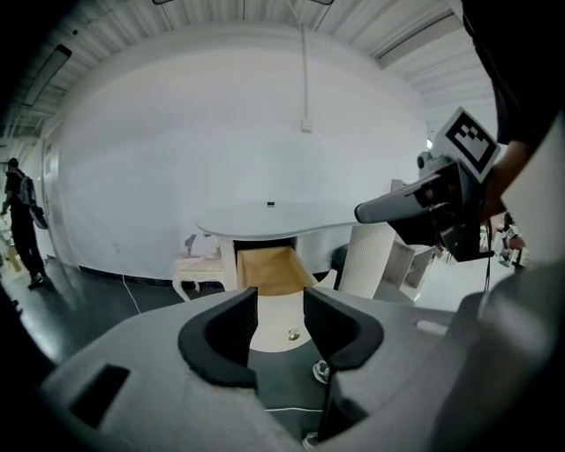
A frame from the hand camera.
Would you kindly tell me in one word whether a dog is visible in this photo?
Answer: No
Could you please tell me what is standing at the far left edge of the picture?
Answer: A person in dark clothing
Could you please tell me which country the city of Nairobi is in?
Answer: Kenya
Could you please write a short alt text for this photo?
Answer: A fisheye view past black gripper jaws shows a white desk with an open drawer against a white wall.
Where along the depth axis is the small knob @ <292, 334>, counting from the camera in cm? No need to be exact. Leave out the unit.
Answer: 25
